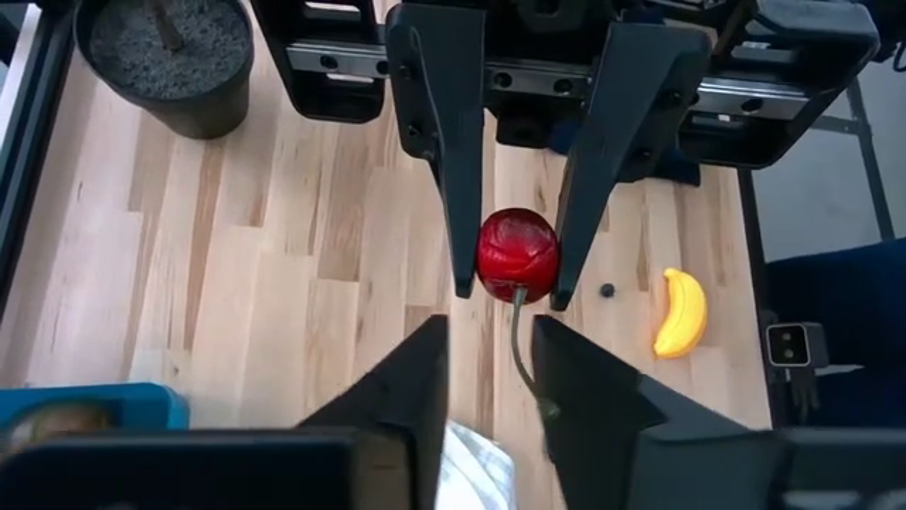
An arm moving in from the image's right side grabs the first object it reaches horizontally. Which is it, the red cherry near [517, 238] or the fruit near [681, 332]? the fruit
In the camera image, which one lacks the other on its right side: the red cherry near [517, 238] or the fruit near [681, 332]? the fruit
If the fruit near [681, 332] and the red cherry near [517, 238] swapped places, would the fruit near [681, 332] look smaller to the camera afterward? no
